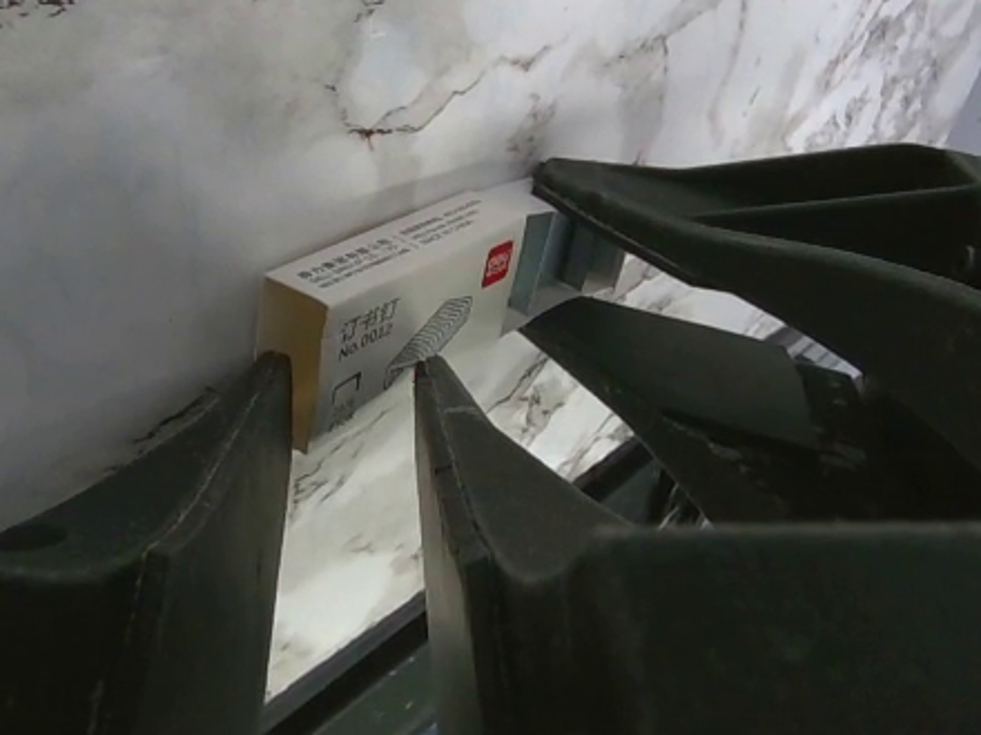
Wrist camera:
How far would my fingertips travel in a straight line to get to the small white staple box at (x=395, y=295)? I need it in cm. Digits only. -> 1.6
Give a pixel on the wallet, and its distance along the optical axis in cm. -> No wallet visible
